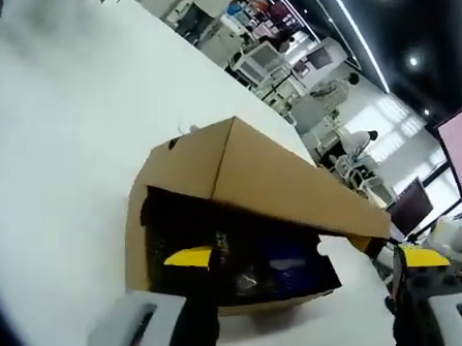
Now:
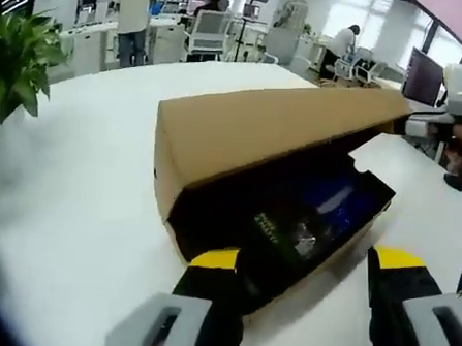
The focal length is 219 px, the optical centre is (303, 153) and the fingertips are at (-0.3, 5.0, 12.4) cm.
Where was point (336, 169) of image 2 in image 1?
[301, 241]
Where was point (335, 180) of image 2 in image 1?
[295, 248]
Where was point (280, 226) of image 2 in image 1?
[232, 254]
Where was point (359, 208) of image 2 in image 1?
[303, 281]
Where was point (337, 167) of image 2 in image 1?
[302, 239]
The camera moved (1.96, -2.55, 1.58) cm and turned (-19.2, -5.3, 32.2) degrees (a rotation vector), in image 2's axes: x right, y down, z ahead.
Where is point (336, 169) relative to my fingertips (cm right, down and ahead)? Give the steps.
Same point in image 1: (301, 241)
Lens distortion: too large to triangulate
Depth ~ 36.6 cm
Right of the camera ~ 5.6 cm
Down from the camera ~ 2.8 cm
From the fingertips = (right, down, depth) - fingertips = (5.6, 2.8, 36.6) - (-0.3, 5.0, 12.4) = (5.9, -2.2, 24.2) cm
Between the fingers? no
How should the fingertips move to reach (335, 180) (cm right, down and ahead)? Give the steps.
Same point in image 1: (295, 248)
Lens distortion: too large to triangulate
Depth ~ 34.3 cm
Right of the camera = (x - centre x) * depth / focal length = (335 - 303) * 34.3 / 219 = 5.0 cm
Down from the camera = (y - centre y) * depth / focal length = (180 - 153) * 34.3 / 219 = 4.2 cm
From the fingertips = (right, down, depth) - fingertips = (5.0, 4.2, 34.3) - (-0.3, 5.0, 12.4) = (5.3, -0.8, 21.9) cm
Between the fingers? no
